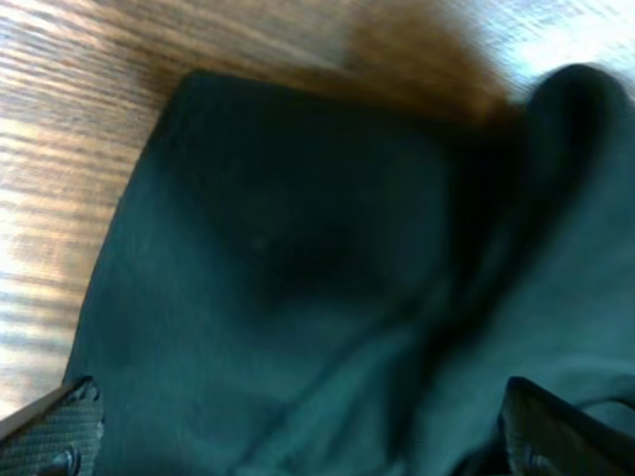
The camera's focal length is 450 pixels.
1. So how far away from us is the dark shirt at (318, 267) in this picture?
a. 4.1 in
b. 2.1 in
a.
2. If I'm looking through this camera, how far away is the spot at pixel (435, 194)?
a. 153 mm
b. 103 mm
b.
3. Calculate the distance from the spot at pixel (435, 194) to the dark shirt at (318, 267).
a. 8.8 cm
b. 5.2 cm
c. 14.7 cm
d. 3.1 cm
d.
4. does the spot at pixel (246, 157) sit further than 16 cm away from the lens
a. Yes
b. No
b.
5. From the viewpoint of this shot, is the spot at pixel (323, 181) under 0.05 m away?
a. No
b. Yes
a.
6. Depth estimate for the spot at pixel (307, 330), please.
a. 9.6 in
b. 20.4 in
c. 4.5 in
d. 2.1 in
c.
